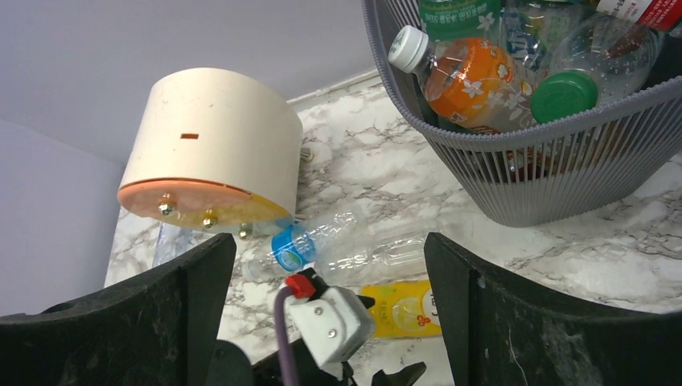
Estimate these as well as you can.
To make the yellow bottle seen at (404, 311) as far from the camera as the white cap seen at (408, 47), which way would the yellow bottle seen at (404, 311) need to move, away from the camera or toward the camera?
toward the camera
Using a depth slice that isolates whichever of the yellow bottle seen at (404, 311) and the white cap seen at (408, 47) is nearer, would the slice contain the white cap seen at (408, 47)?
yes
